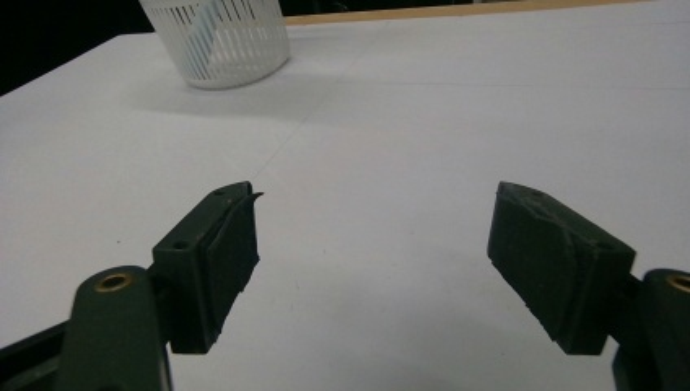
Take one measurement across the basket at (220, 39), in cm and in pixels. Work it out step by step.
Physical span: about 11.8 cm
Edges: (165, 44), (288, 44)
Apparent span = 288 - 165 = 123 px
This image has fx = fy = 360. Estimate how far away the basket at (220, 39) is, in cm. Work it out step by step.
Distance = focal length * physical span / apparent span = 360 * 11.8 / 123 = 34.5 cm
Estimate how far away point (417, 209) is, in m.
0.191
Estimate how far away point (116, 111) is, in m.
0.370
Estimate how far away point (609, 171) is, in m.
0.186
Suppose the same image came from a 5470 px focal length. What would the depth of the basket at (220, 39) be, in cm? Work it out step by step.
Distance = focal length * physical span / apparent span = 5470 * 11.8 / 123 = 524.8 cm
